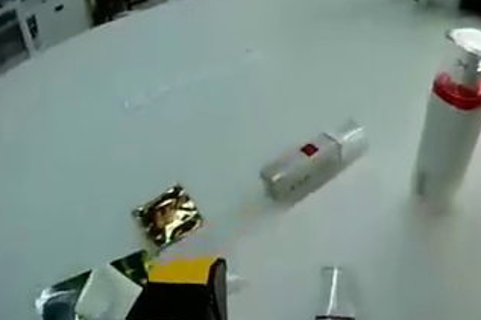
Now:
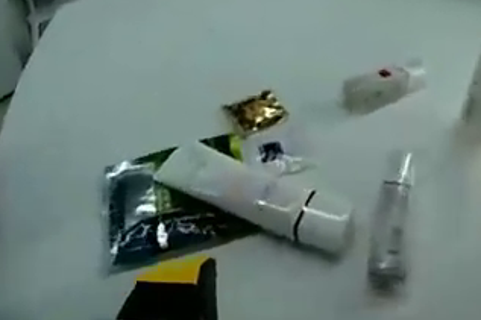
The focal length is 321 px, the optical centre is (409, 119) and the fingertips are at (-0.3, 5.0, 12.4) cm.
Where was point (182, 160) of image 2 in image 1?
[97, 290]
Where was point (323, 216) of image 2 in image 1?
out of view
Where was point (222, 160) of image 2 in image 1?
[132, 291]
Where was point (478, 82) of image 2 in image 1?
[428, 151]
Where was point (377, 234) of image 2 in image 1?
out of view
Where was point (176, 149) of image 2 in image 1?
[91, 273]
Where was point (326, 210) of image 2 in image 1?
out of view
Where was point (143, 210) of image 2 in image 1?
out of view
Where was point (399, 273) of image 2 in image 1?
out of view
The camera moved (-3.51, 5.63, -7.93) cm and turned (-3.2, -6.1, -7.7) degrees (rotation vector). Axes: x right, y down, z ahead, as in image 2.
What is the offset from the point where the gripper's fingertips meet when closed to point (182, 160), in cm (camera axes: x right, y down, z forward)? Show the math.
Same point in image 1: (97, 290)
Lens distortion: too large to triangulate
Estimated depth ≈ 24.3 cm
Right of the camera ≈ -21.1 cm
Down from the camera ≈ 3.8 cm
From the fingertips = (right, down, depth) - fingertips = (-21.1, 3.8, 24.3) - (-0.3, 5.0, 12.4) = (-20.8, -1.2, 11.9) cm
Between the fingers? no
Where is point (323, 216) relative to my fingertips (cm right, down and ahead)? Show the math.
Same point in image 1: out of view, so can't triangulate
Estimated depth ≈ 22.6 cm
Right of the camera ≈ -6.4 cm
Down from the camera ≈ 7.2 cm
From the fingertips = (right, down, depth) - fingertips = (-6.4, 7.2, 22.6) - (-0.3, 5.0, 12.4) = (-6.1, 2.2, 10.2) cm
Between the fingers? no
